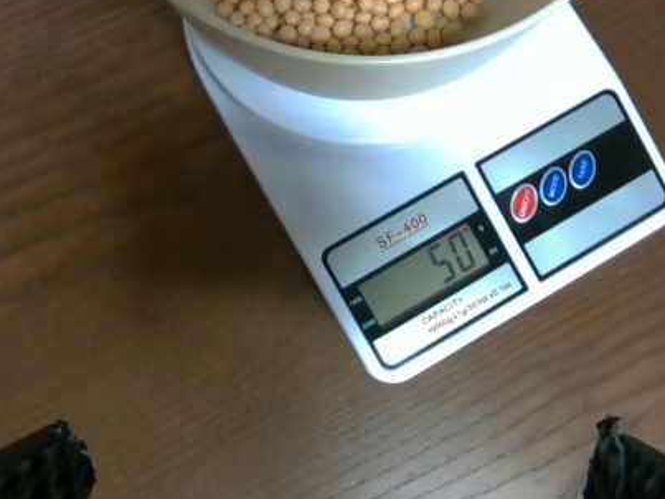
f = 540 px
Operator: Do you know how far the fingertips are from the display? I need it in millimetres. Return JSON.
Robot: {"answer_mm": 134}
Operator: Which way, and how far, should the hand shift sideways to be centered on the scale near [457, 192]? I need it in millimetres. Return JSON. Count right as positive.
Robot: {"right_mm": 47}
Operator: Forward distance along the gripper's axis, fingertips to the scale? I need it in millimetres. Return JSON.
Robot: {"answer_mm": 137}
